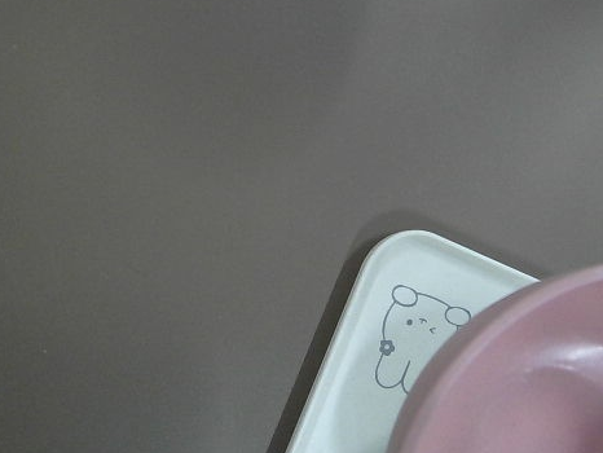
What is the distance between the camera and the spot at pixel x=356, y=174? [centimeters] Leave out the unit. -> 35.2
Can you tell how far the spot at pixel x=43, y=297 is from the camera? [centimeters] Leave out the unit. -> 31.4
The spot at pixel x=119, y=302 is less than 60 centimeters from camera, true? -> yes
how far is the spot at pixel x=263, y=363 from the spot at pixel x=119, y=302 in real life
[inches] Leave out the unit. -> 3.4
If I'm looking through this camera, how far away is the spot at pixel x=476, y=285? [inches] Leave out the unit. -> 15.1
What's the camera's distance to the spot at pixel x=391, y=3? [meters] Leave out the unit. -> 0.343
